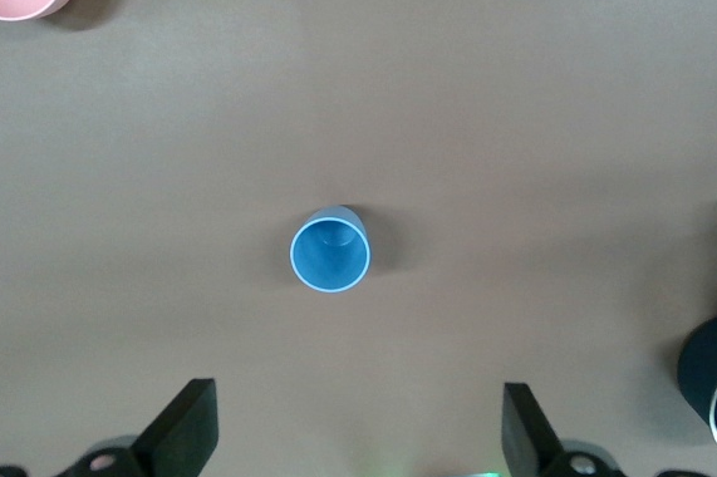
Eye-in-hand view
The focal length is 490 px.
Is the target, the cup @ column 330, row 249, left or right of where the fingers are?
left
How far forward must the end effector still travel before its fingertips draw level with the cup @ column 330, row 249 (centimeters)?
~41.4 cm
